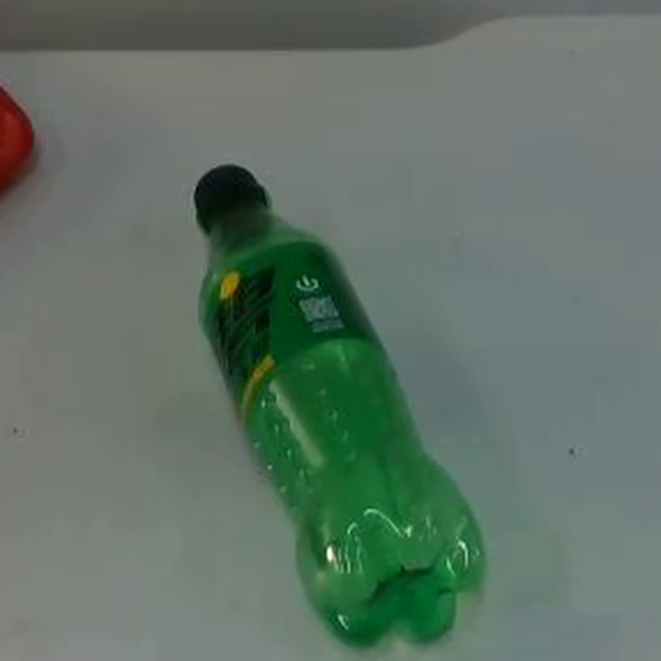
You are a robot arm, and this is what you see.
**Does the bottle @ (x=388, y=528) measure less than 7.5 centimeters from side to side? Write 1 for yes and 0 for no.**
1

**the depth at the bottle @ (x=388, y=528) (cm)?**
44.9 centimeters

